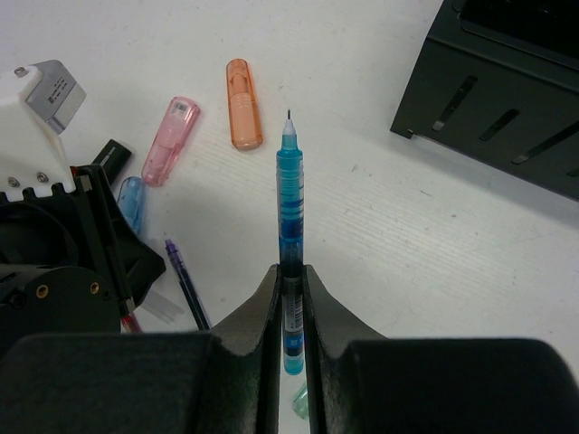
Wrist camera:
Prompt: Which object has the greater depth, pixel column 169, row 312 or the thin blue pen at column 289, row 193?
Response: Pixel column 169, row 312.

Prompt: Report the depth value at pixel column 115, row 263. Measure in m.
Response: Approx. 0.222 m.

Prompt: I need to know: is pixel column 327, row 199 nearer the camera than pixel column 98, row 26 is? (yes/no)
Response: Yes.

Prompt: Check whether pixel column 532, row 294 lies at a greater depth than pixel column 436, row 84. (yes/no)
Response: Yes.

